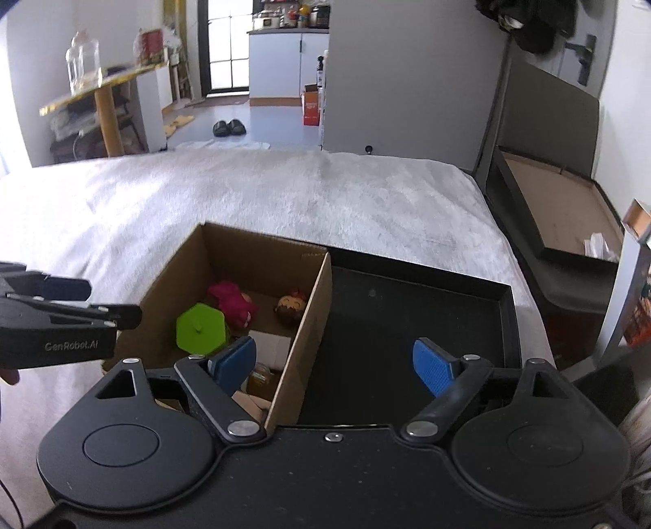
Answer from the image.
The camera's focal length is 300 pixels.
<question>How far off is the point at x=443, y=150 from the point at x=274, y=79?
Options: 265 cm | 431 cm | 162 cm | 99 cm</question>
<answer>162 cm</answer>
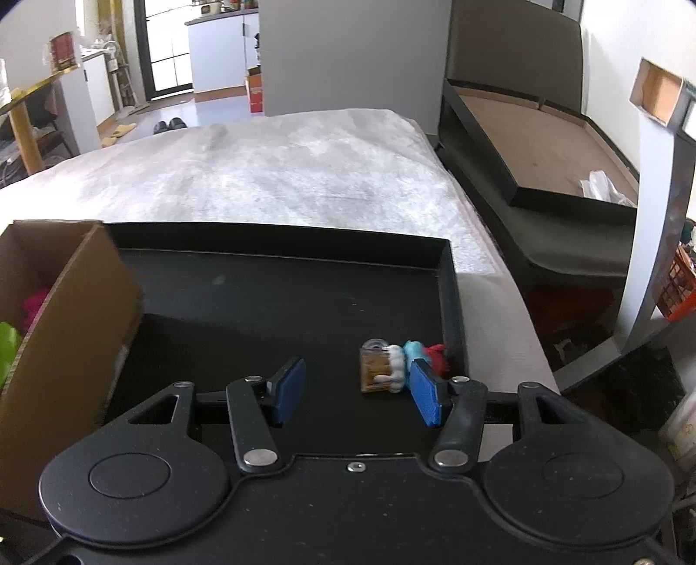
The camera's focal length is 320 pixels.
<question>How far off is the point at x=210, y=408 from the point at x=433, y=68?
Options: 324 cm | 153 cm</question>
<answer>153 cm</answer>
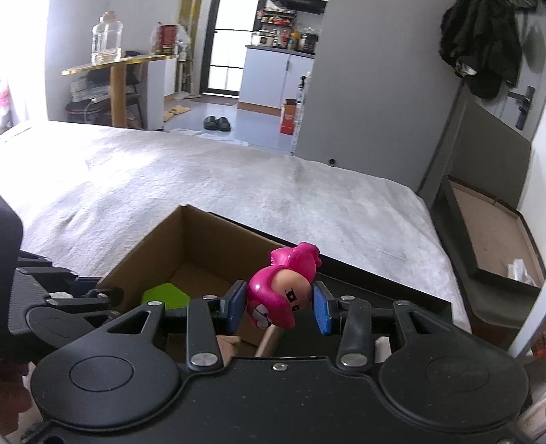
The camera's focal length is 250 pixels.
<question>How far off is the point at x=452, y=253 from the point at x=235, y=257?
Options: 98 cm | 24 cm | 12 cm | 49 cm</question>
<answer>49 cm</answer>
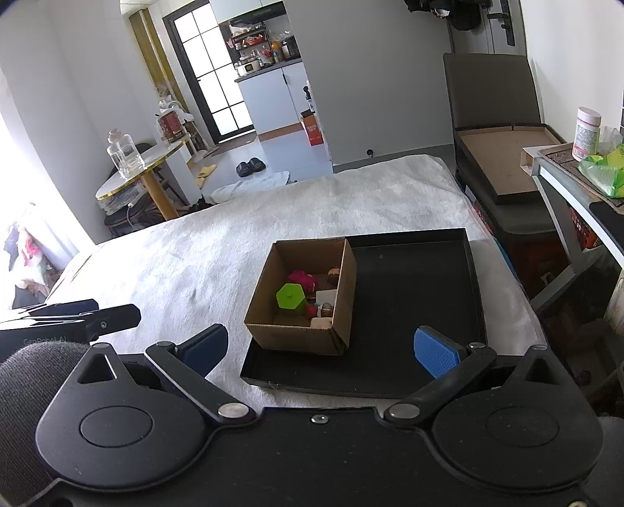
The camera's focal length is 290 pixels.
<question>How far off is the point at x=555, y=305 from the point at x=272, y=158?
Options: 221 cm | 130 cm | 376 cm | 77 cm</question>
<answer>221 cm</answer>
